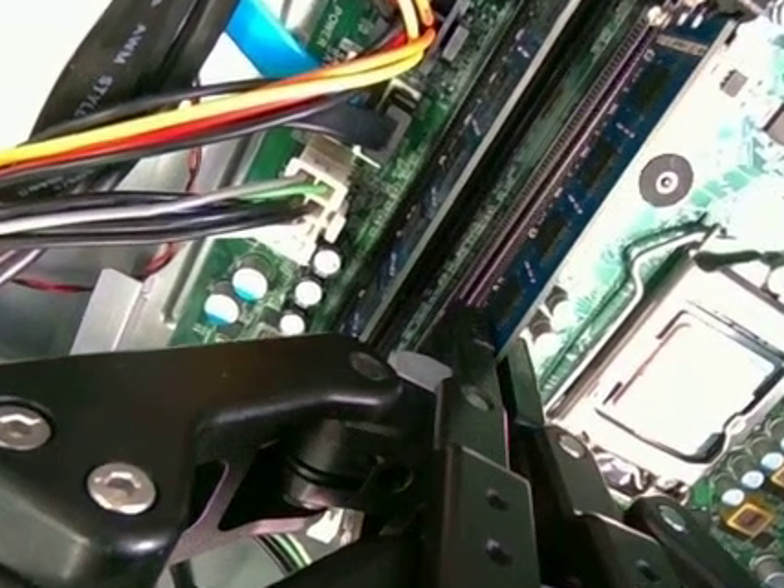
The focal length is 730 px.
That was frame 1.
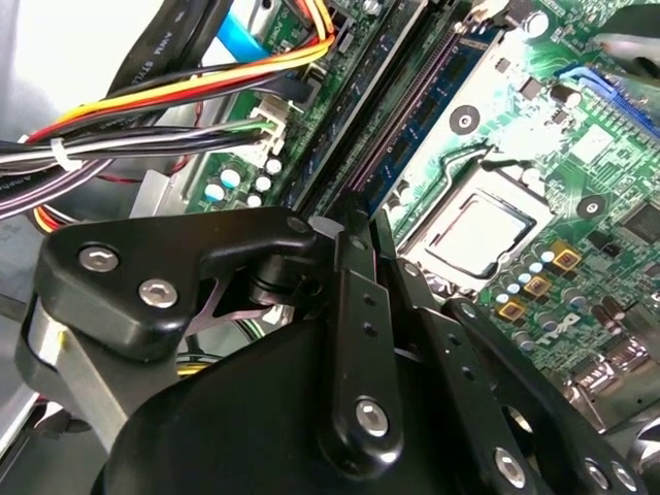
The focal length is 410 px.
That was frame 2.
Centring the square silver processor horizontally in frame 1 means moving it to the left.
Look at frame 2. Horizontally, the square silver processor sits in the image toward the right.
